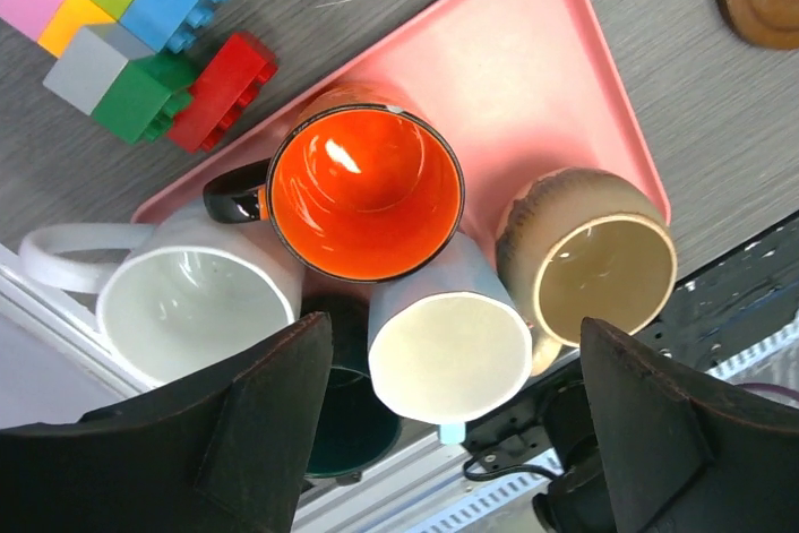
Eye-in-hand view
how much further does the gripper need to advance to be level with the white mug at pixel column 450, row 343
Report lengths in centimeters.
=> 4.4 centimeters.
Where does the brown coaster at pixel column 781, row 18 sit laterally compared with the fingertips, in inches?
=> Right by 7.8 inches.
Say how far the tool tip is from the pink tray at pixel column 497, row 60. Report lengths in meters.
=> 0.196 meters.
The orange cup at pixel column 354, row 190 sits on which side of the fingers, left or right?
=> Left.
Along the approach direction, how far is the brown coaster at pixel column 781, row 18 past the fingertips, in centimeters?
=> 22.5 centimeters.
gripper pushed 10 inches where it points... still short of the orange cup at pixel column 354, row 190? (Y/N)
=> N.
